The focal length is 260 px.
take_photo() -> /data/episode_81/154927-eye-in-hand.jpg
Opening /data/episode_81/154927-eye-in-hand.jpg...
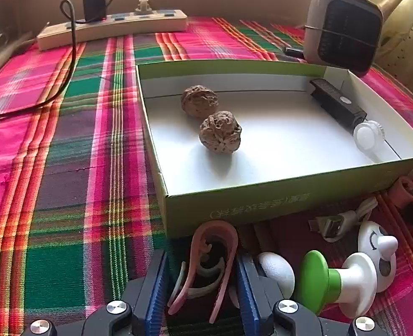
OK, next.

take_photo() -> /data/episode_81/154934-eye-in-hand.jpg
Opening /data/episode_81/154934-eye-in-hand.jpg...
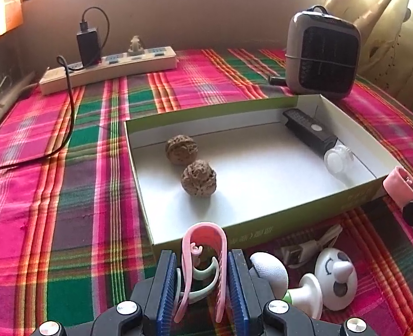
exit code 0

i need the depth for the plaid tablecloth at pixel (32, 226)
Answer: about 18.5 cm
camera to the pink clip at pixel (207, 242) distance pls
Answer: about 12.3 cm
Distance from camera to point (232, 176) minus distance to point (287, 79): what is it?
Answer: about -13.6 cm
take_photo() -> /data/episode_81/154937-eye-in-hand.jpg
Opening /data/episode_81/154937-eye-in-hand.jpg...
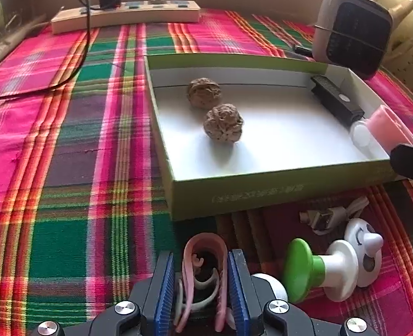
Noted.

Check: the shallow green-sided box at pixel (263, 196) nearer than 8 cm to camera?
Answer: no
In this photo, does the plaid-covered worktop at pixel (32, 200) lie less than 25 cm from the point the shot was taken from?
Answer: yes
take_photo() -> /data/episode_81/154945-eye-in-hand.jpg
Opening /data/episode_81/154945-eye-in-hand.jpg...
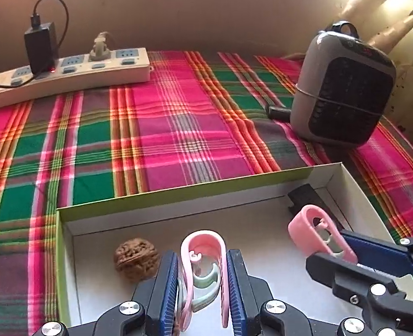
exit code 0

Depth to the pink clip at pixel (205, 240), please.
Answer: about 11.9 cm
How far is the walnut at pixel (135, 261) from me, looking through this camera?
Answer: about 14.4 cm
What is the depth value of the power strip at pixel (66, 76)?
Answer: about 29.2 cm
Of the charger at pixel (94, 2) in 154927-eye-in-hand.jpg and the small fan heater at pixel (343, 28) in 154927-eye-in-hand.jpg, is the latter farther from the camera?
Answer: no
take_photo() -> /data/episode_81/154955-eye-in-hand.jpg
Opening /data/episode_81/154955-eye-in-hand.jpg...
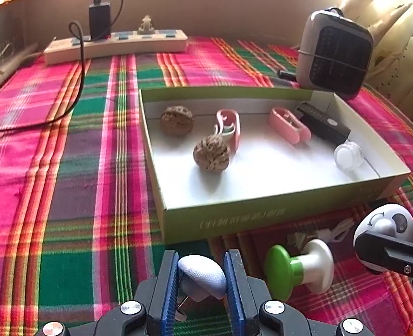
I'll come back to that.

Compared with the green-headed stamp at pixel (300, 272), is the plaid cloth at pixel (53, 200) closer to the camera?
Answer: no
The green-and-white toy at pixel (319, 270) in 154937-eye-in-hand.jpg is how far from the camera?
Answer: about 11.0 cm
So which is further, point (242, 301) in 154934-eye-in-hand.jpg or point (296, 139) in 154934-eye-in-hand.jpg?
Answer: point (296, 139) in 154934-eye-in-hand.jpg
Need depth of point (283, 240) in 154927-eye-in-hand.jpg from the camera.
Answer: about 14.0 cm
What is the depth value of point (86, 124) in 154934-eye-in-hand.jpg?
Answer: about 30.3 cm
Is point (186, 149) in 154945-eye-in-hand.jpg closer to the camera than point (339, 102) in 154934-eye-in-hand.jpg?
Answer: yes
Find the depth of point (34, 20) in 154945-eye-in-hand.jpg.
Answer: about 25.0 cm
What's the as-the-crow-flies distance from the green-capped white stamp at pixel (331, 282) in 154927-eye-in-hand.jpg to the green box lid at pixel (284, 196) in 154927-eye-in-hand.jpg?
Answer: about 5.1 cm
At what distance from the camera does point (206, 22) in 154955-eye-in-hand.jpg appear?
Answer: about 56.0 cm
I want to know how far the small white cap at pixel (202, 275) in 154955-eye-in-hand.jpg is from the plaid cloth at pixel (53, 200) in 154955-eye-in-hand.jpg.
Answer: about 13.4 cm
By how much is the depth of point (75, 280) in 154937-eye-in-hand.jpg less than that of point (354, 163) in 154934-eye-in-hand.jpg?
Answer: 13.9 cm
